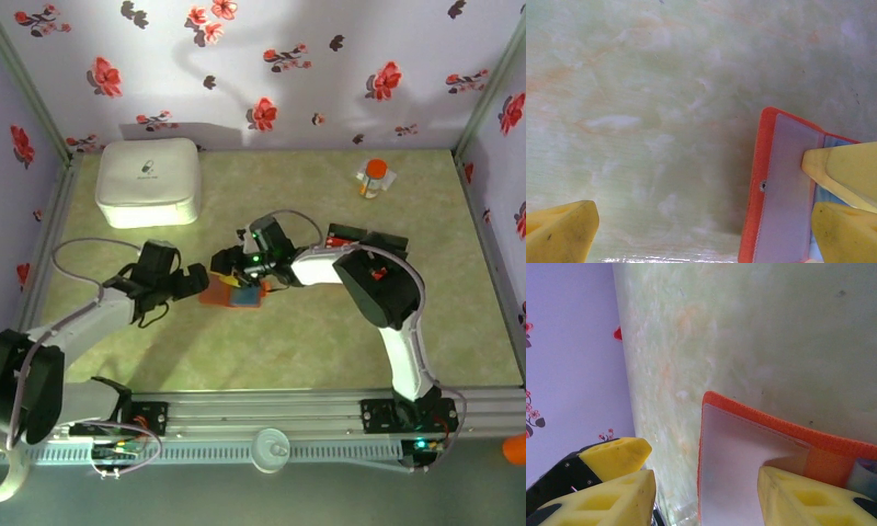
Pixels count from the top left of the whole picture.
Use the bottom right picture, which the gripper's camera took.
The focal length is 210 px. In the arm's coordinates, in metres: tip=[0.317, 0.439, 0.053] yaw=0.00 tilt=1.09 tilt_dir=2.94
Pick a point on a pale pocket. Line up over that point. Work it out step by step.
Pale pocket: pixel (745, 466)
Going straight down, the gripper lands at: (746, 464)
Error right in the image ≈ -0.002 m
Error up in the image ≈ -0.002 m
Image right, in the arm's axes = (cos(yaw), sin(yaw)) = (cos(0.00), sin(0.00)) = (1.000, 0.000)
Image up, in the arm's axes = (-sin(yaw), cos(yaw)) = (0.000, 1.000)
Move = error right * image right + error up * image up = -0.002 * (1.000, 0.000) + (-0.002) * (0.000, 1.000) = (-0.002, -0.002) m
Target = tip + move = (0.317, 0.439) + (-0.002, -0.002) = (0.315, 0.437) m
Distance to move = sqrt((-0.002)^2 + (-0.002)^2) = 0.003 m
Already lined up (within 0.02 m)? 0.003 < 0.02, so yes
